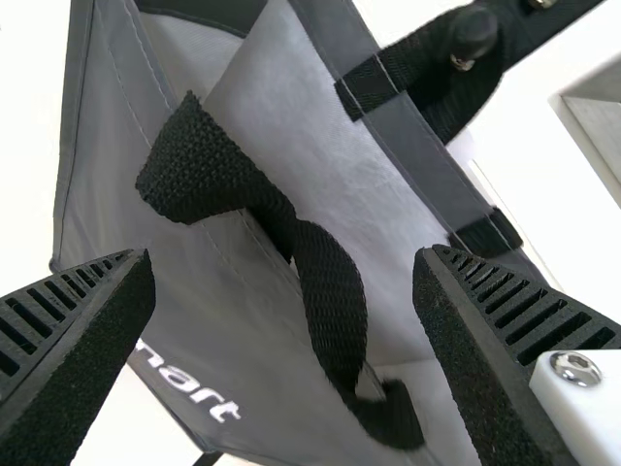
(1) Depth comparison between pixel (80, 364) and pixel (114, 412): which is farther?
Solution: pixel (114, 412)
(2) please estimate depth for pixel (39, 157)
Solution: roughly 465 millimeters
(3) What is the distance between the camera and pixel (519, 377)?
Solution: roughly 66 millimeters
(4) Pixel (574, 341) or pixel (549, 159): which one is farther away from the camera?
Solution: pixel (549, 159)
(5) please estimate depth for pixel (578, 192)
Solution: roughly 349 millimeters
